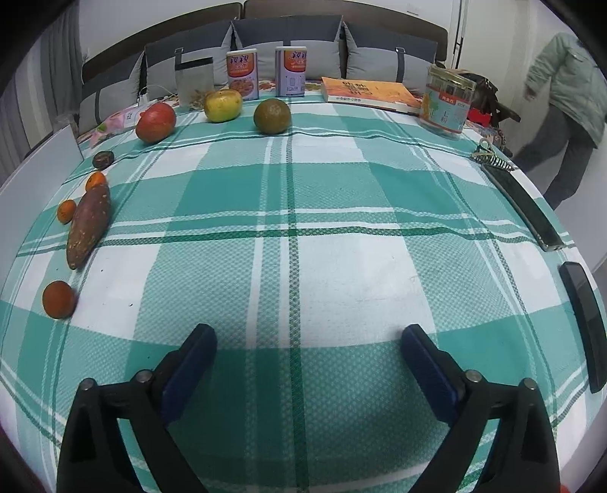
From the camera, how far is the point at 247,272? Don't use digits.

Five inches.

From the camera, how far is the point at 223,261? Don't use digits.

Six inches.

From the camera, how far is the point at 219,156? Don't use digits.

Nine inches.

From the camera, how far is the point at 309,370? Don't use digits.

Four inches.

From the camera, how far is the point at 323,127? Don't use digits.

Eleven inches.

From the camera, how far is the point at 112,280? Don't use digits.

Five inches.

Please estimate how far the point at 309,370 lies from the point at 223,261. Don't use digits.

Three inches.

